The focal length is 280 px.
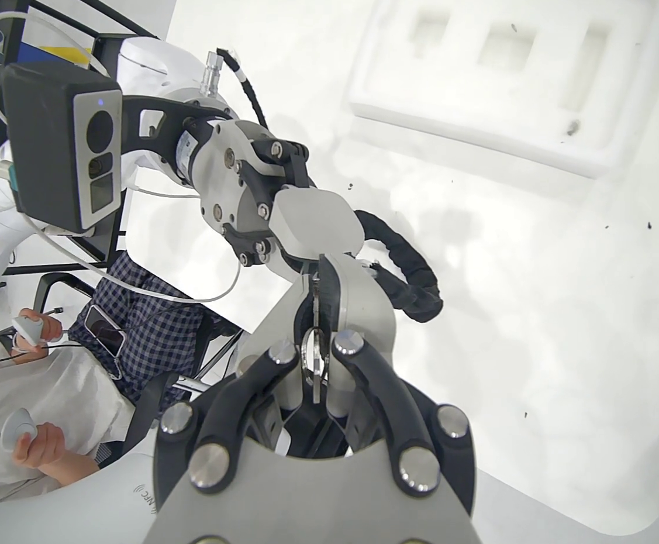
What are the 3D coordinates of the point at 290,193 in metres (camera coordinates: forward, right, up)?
(0.146, -0.021, 0.042)

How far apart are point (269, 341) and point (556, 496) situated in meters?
0.479

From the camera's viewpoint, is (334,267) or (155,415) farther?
(155,415)

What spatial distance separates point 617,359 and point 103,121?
1.647 feet

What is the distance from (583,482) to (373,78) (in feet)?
1.890

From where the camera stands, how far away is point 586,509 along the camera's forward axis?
12.58 inches

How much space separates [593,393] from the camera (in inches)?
12.35

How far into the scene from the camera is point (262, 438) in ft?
0.235

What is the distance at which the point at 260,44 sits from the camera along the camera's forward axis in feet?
1.424

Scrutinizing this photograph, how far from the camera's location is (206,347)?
0.742 m

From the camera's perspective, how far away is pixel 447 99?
31.9 cm

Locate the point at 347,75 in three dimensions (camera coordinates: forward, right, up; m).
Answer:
(0.389, 0.024, 0.279)

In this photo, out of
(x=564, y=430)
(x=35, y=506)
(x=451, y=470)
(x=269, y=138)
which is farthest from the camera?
(x=564, y=430)

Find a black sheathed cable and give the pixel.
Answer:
(420, 271)

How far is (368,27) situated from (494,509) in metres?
1.404

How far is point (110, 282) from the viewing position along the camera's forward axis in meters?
0.720

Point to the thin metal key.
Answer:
(316,359)

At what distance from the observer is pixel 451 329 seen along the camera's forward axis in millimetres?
371

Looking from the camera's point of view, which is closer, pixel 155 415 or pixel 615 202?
pixel 615 202
